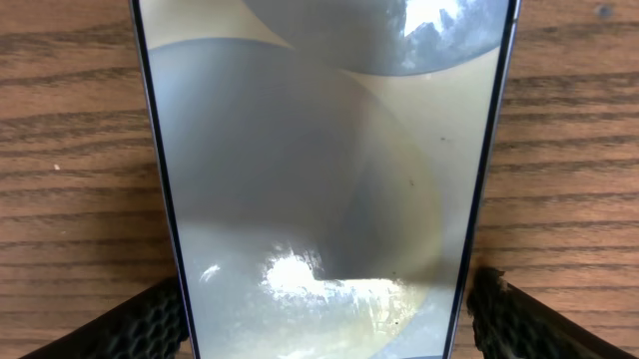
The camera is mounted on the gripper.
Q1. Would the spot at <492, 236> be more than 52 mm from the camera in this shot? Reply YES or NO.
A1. YES

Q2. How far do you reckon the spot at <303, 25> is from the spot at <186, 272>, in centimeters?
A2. Approximately 6.7 cm.

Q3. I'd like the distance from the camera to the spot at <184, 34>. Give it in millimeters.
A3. 65 mm or so.

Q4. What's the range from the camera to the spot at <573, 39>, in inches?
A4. It's about 2.8 in away.

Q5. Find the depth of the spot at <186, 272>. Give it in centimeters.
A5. I'd estimate 8.5 cm.

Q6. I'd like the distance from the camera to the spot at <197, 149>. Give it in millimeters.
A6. About 73 mm from the camera.

